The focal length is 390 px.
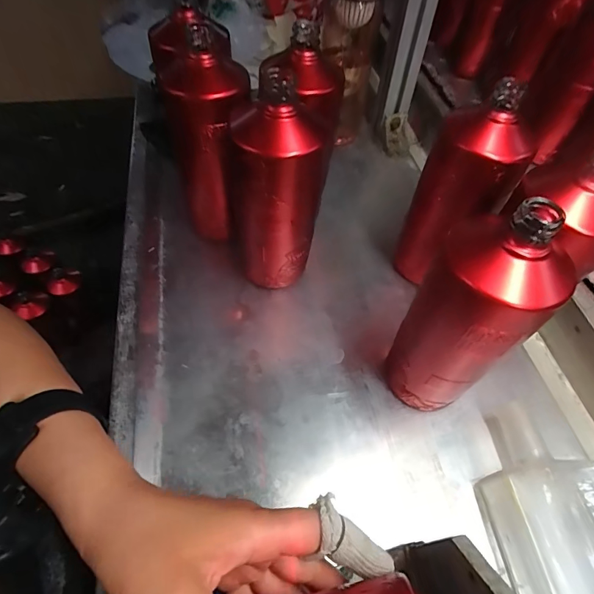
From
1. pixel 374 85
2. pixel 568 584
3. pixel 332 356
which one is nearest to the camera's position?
pixel 568 584

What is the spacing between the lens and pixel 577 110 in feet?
1.717

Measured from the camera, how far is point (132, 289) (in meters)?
0.427

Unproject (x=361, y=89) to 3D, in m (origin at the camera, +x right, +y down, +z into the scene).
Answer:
(0.109, -0.352, 0.663)

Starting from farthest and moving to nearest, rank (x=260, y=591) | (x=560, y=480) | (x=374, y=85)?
1. (x=374, y=85)
2. (x=560, y=480)
3. (x=260, y=591)

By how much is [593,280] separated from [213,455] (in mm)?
453

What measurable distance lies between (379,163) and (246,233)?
1.236ft

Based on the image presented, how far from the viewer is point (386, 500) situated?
33.0 cm

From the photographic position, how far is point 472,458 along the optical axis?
361 mm

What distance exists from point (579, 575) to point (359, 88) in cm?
67.6

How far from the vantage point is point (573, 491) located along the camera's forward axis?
11.67 inches

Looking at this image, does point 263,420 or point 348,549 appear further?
point 263,420

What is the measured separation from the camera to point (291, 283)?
1.473ft

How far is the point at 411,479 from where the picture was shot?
34.4cm

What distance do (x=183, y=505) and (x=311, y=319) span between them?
0.242 meters

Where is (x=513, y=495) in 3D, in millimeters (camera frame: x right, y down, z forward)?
(164, 151, 296)

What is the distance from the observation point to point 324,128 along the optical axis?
37.0 centimetres

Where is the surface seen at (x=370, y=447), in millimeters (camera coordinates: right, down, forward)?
(67, 137, 353)

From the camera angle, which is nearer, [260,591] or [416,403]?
[260,591]

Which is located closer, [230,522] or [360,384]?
[230,522]

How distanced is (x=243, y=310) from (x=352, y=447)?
178mm

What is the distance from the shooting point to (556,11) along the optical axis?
54.6 centimetres

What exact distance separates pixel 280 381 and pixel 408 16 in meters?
0.541
